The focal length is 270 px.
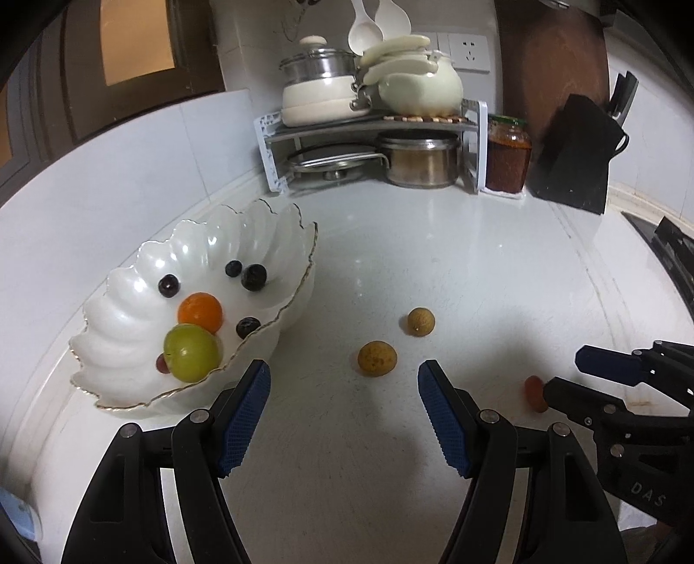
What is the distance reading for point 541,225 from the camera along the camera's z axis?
1.045ft

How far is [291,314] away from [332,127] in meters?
0.347

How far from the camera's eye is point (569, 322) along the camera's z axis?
189mm

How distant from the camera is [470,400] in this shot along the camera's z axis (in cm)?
8.2

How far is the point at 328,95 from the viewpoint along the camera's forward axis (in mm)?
356

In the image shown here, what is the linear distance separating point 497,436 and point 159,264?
380 millimetres

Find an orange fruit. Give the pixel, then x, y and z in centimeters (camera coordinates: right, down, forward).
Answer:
(200, 312), at (-13.0, 1.6, 21.6)

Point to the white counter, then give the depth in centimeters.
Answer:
(433, 242), 31.1 centimeters

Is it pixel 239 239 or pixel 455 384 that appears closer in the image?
pixel 455 384

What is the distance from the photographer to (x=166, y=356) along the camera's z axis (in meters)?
0.169

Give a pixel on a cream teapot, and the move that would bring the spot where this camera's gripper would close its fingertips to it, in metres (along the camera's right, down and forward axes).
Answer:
(418, 87), offset (0.120, -0.368, 0.192)

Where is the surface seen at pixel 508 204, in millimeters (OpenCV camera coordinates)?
(280, -154, 376)

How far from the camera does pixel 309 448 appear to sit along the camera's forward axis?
0.510 ft

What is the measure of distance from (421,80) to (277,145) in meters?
0.306

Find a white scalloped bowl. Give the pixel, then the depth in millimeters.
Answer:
[129, 313], 247 millimeters

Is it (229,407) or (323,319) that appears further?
(323,319)

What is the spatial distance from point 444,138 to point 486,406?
411mm

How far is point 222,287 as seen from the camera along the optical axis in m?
0.286

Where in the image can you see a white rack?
(372, 126)

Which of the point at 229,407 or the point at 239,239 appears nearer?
the point at 229,407

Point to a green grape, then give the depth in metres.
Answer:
[190,354], 0.171 metres

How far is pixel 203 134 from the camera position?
357mm

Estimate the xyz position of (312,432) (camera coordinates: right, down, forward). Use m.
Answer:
(-0.022, 0.094, 0.164)
